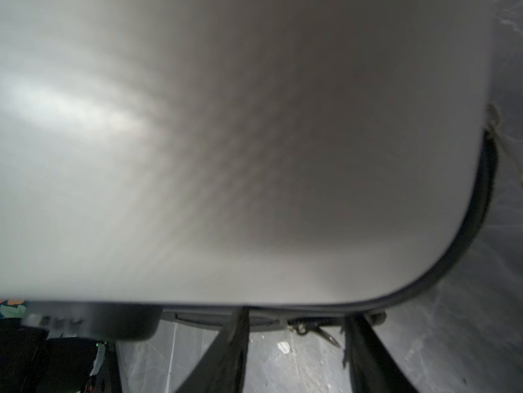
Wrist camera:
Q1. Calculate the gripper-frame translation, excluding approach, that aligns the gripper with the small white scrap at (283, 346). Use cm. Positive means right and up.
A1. -0.8, -11.8

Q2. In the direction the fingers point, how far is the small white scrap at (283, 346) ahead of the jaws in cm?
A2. 5.6

